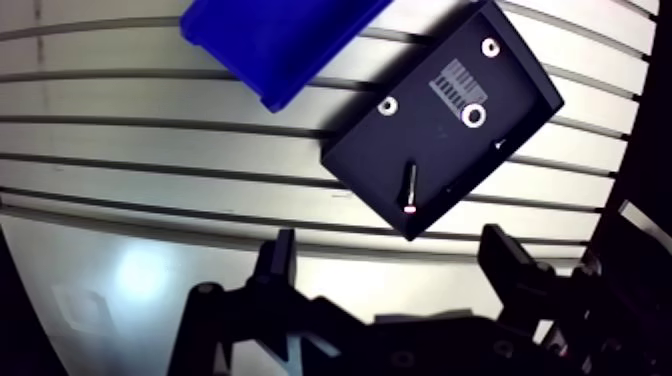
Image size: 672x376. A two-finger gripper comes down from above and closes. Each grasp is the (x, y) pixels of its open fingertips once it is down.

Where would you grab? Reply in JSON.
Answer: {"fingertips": [[391, 190], [425, 196]]}

